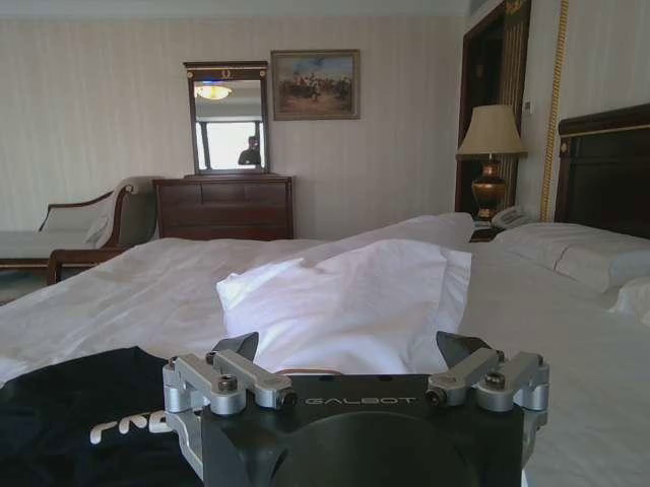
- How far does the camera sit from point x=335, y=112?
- 143.4 in
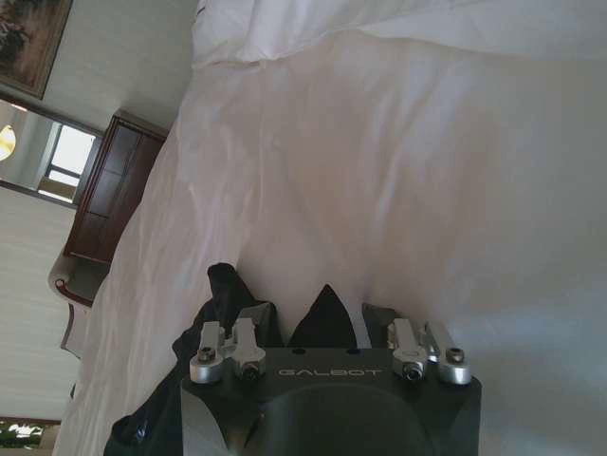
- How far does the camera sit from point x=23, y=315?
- 130.6 in
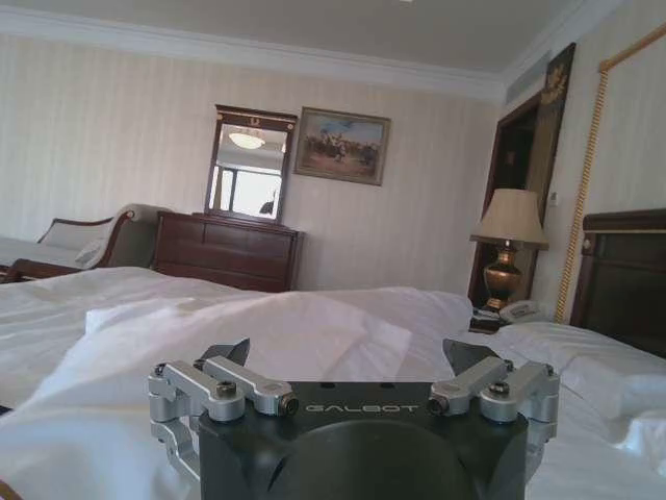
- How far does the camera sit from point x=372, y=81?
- 141.1 in
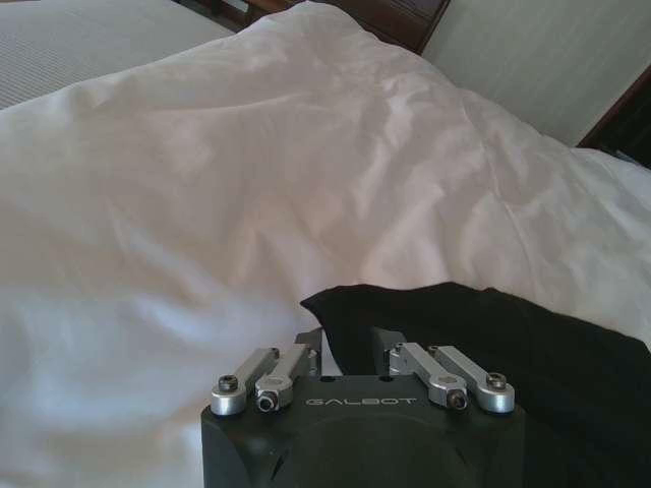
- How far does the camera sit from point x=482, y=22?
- 111.6 in
